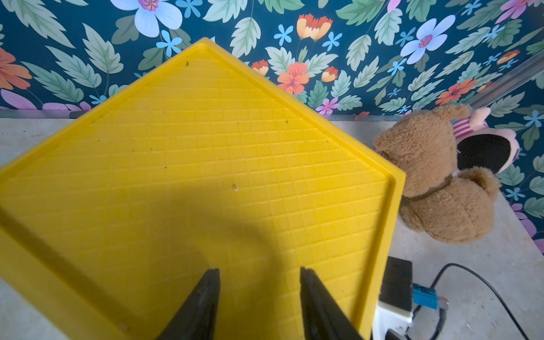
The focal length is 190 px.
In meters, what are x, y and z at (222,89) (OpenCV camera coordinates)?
(-0.032, -0.061, 0.151)

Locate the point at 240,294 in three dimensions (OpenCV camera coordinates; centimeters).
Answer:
(-1.1, 5.9, 9.8)

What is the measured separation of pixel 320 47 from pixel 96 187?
0.391 meters

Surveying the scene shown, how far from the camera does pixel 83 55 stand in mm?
294

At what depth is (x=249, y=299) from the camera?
0.097 metres

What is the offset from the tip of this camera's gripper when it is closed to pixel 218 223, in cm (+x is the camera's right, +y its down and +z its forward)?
(-2.6, -2.2, 1.5)

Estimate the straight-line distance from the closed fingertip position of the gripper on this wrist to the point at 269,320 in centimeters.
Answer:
2.1

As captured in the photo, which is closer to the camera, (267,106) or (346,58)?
(267,106)

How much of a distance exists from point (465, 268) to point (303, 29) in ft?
1.793

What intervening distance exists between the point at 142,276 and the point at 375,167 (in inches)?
6.46

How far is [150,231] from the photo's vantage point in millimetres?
102

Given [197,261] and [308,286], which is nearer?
[308,286]

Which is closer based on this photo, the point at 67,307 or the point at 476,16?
the point at 67,307

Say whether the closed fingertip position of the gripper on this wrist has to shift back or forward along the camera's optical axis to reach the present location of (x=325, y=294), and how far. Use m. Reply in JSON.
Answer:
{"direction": "back", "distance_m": 0.022}

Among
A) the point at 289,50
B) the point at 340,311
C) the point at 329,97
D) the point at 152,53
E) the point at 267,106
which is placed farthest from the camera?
the point at 329,97

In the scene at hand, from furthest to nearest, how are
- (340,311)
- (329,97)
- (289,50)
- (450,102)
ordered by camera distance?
(450,102)
(329,97)
(289,50)
(340,311)

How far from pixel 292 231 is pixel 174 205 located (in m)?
0.071

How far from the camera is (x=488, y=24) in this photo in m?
0.374

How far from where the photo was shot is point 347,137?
0.151 meters

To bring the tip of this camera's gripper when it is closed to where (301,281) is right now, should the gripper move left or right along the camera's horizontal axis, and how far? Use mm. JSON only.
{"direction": "right", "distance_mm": 19}

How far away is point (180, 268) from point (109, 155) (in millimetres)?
78

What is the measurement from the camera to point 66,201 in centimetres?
10.1

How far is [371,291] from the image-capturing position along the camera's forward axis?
10.9cm

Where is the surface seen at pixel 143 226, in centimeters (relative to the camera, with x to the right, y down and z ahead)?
(-6.4, 2.8, 10.2)

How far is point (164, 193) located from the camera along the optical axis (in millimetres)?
112

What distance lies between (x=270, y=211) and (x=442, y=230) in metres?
0.392

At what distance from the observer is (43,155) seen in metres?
0.108
